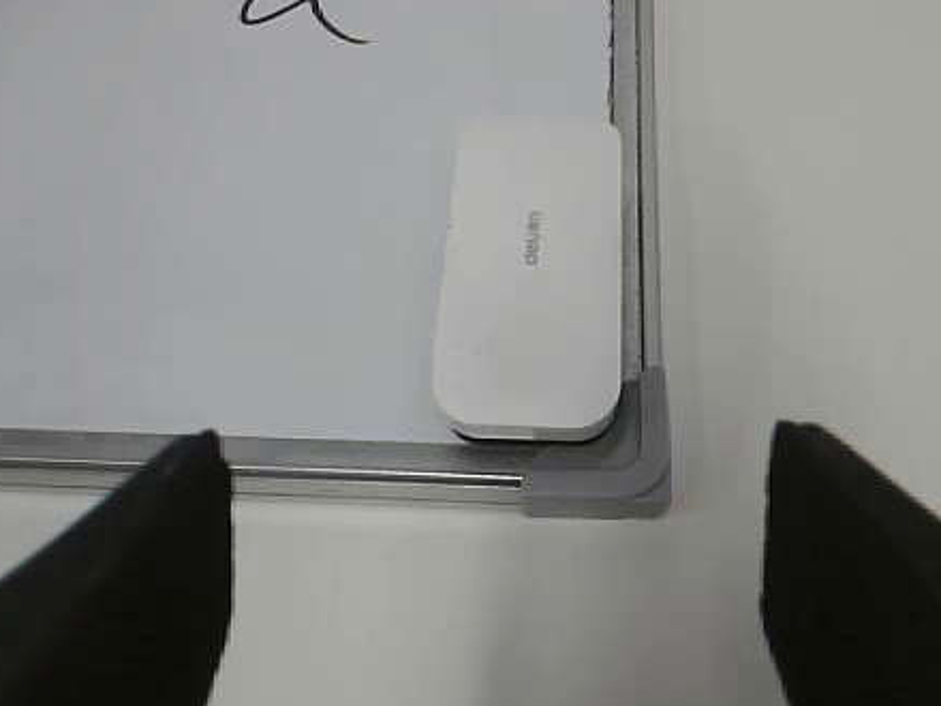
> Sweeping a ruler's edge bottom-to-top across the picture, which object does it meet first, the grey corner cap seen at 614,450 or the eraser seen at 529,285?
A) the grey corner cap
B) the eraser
A)
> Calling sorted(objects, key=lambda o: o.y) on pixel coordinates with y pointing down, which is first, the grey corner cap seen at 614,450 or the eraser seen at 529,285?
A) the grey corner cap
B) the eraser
B)
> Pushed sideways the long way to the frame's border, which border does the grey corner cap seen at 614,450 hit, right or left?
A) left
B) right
A)
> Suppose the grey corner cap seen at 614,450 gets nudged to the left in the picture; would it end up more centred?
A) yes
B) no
A)
